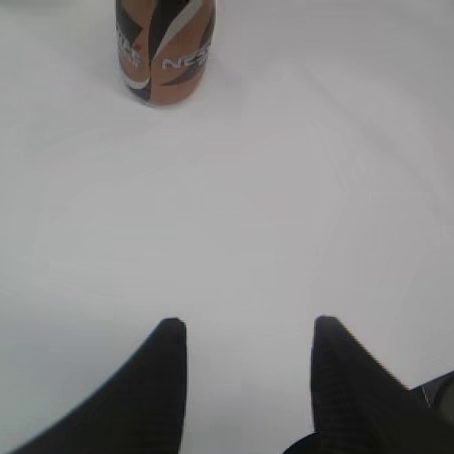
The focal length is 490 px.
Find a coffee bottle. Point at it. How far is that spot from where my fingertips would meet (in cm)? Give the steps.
Where the fingertips would meet: pixel (251, 352), depth ≈ 12.0 cm
Coffee bottle: pixel (166, 49), depth ≈ 27.7 cm
Ahead = object depth - fingertip depth = 27.7 - 12.0 = 15.7 cm
Right of the fingertips ≈ -4.5 cm
Down from the fingertips ≈ -12.9 cm
Straight-line distance = √(ahead² + right² + down²) = √(15.7² + (-4.5)² + (-12.9)²) = 20.8 cm
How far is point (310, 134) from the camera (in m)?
0.368
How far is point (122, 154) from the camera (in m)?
0.335
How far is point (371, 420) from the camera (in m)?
0.075
